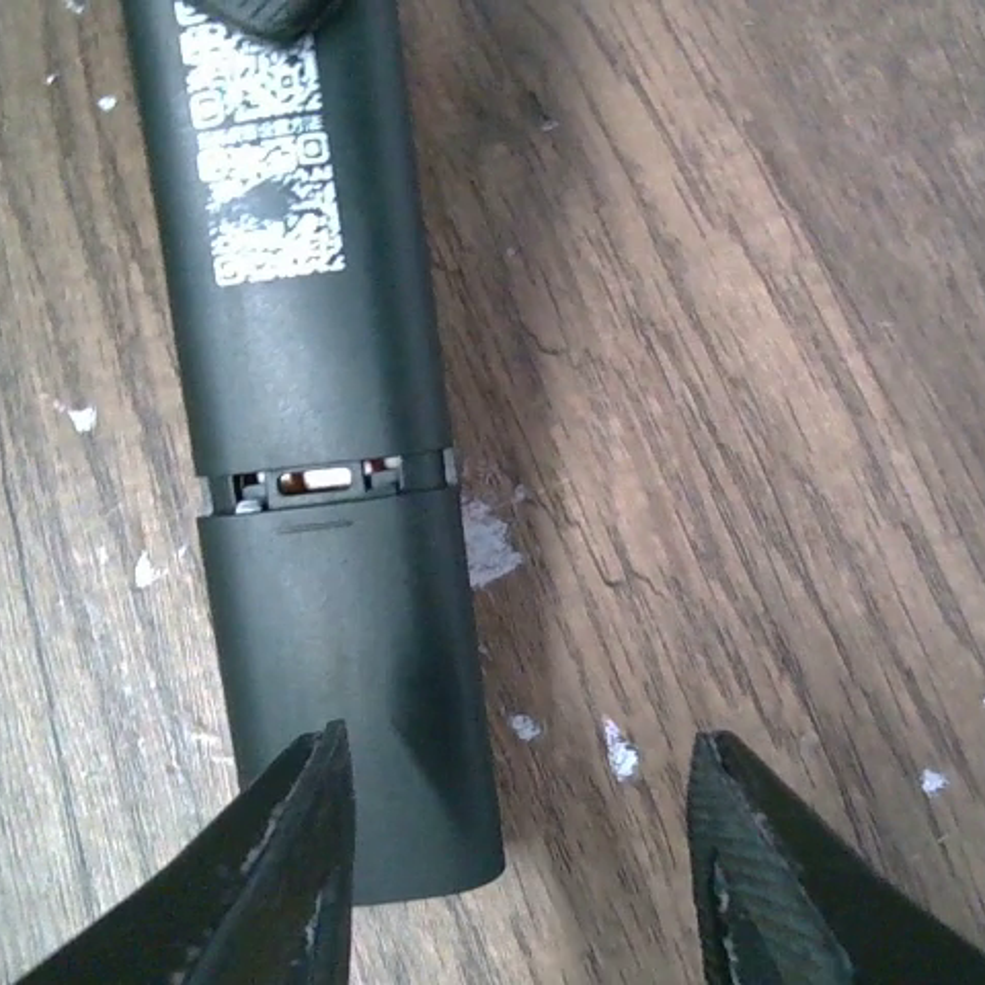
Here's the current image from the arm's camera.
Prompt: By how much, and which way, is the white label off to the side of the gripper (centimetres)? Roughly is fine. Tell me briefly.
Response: Maybe 4 centimetres to the left.

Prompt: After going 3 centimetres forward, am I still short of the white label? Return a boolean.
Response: true

